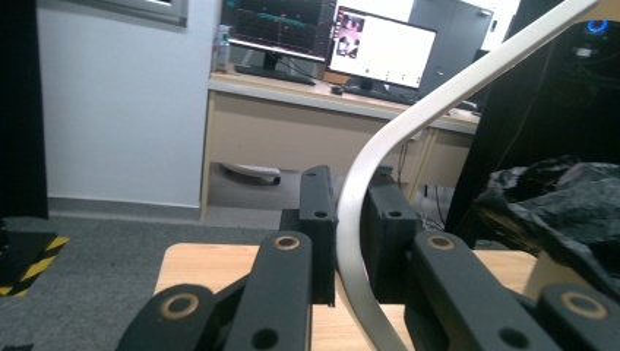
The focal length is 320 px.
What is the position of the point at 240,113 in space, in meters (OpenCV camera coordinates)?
(-0.330, -0.291, 1.489)

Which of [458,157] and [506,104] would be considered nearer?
[506,104]

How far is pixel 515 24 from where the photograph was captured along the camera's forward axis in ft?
4.306

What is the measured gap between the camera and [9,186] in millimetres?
1098

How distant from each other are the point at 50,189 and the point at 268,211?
1.036 meters

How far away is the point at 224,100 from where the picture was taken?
57.03 inches

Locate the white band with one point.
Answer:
[366,161]

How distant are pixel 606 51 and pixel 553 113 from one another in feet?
0.902

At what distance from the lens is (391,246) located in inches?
3.09

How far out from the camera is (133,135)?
4.605 ft

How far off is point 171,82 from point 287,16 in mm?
756

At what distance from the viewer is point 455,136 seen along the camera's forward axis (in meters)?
1.776

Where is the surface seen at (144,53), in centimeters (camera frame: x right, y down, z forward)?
(-67.6, -49.5, 127.7)

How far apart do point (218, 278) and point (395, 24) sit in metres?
1.798

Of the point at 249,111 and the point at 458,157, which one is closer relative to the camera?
the point at 249,111

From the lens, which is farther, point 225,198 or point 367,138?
point 225,198

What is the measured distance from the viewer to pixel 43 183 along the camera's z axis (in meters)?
1.178

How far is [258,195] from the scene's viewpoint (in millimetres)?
2017
